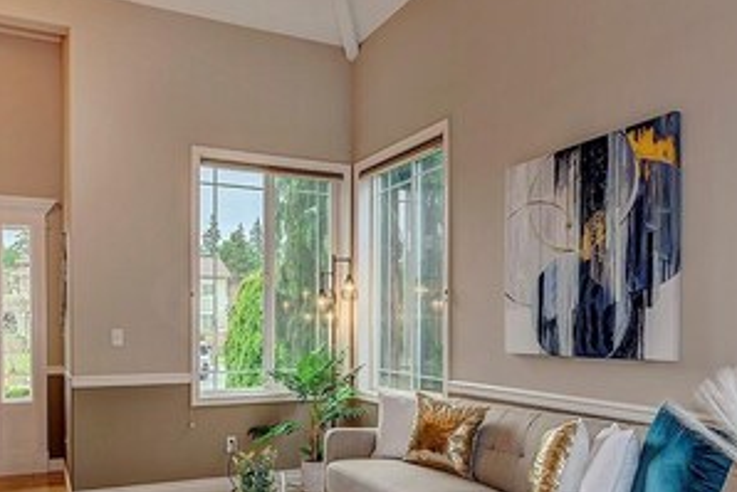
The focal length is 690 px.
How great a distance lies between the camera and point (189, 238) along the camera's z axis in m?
4.99

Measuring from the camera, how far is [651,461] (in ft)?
8.07

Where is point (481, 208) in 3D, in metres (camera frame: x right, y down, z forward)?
(0.65, -0.20, 4.12)

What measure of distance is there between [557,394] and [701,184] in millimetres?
1209

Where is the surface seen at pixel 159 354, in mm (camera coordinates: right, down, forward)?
(-1520, 799, 4809)

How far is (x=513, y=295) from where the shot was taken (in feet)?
12.3

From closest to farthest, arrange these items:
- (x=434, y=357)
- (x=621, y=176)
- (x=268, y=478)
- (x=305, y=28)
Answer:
(x=268, y=478)
(x=621, y=176)
(x=434, y=357)
(x=305, y=28)

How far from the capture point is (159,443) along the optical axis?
4.73 m

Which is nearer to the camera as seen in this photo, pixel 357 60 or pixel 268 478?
pixel 268 478

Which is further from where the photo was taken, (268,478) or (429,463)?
(429,463)

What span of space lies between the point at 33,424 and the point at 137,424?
4.55 ft

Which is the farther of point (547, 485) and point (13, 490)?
point (13, 490)

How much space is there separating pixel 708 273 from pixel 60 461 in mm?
5105

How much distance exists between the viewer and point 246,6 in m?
5.23

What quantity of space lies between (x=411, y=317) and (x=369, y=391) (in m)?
0.73

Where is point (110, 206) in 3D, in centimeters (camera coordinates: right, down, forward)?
(-182, -26, 474)

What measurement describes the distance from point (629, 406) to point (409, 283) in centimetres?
211

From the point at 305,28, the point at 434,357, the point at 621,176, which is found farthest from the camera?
the point at 305,28

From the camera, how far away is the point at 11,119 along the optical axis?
5.56 metres

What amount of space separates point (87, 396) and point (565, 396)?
3156mm

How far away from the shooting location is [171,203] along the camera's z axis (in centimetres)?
495

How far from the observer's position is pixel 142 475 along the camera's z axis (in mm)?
4656

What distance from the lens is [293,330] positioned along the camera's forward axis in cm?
533
